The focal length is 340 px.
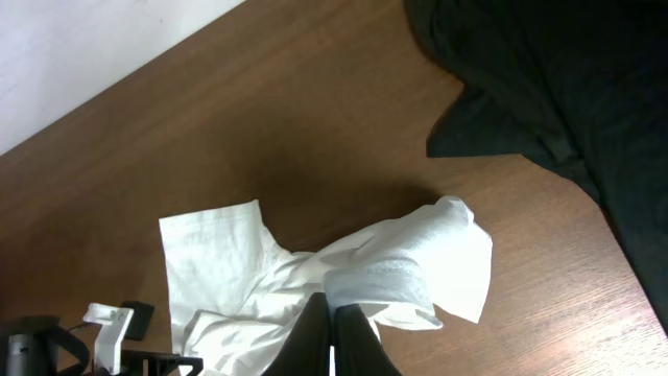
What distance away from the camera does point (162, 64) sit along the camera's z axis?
0.58 meters

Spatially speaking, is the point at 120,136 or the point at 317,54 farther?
the point at 120,136

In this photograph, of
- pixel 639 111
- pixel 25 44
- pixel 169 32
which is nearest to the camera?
pixel 639 111

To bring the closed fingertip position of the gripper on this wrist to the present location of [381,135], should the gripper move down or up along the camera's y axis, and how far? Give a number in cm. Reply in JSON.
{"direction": "up", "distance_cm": 10.8}

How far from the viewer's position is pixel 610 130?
413mm

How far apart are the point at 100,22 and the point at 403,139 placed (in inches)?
18.25

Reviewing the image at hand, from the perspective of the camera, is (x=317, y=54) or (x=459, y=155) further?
(x=317, y=54)

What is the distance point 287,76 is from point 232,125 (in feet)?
0.38

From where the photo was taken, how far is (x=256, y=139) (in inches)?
20.58

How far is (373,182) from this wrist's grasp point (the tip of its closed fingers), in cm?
38.9

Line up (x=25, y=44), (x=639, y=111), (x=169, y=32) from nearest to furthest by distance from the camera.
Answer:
(x=639, y=111)
(x=25, y=44)
(x=169, y=32)

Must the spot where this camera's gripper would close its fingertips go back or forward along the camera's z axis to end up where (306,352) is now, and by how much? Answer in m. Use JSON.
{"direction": "back", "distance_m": 0.033}

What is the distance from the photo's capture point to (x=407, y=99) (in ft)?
1.59

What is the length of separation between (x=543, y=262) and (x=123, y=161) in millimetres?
646

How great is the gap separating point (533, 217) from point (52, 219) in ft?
2.48

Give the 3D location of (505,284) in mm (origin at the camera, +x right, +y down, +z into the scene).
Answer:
(220, 123, 424)

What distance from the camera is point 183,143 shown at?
0.55 meters

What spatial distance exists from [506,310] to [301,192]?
1.019ft

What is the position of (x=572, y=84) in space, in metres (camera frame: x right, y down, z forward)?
(0.309, -0.131, 0.429)

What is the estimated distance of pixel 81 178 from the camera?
0.58 meters

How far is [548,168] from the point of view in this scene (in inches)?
16.91

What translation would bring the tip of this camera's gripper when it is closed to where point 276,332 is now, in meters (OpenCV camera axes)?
(-0.076, 0.167, 0.373)

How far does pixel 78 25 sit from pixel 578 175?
0.70 m

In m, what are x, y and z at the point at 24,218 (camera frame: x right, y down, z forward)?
(-0.541, 0.056, 0.591)

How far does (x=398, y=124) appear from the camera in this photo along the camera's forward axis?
48.1 cm

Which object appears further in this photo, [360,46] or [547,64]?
[360,46]

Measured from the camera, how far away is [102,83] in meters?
0.58
